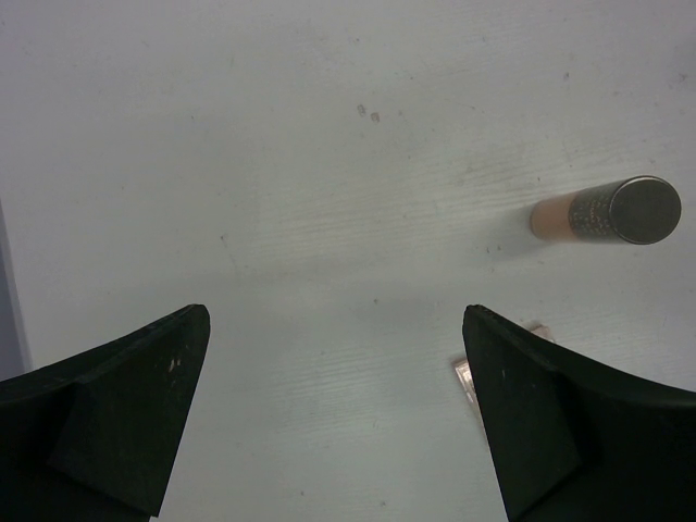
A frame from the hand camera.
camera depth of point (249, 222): 12.5 in
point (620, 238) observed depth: 7.2 in
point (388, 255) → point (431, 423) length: 5.0 in
